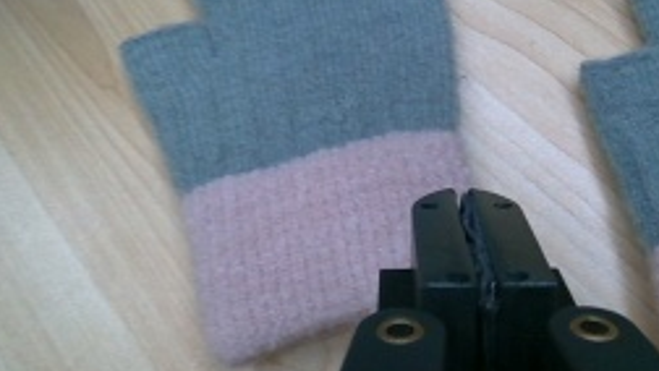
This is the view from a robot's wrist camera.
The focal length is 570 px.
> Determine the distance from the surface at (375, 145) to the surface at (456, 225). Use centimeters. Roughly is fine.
9 centimeters or so.
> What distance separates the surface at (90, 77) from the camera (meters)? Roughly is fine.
Roughly 0.21 meters.
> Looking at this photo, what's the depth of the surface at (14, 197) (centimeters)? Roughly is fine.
Depth: 19 centimeters.
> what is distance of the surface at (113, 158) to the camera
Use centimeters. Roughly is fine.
The surface at (113, 158) sits about 19 centimeters away.
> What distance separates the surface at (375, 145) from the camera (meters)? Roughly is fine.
Approximately 0.18 meters.
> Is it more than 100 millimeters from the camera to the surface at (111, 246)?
Yes.
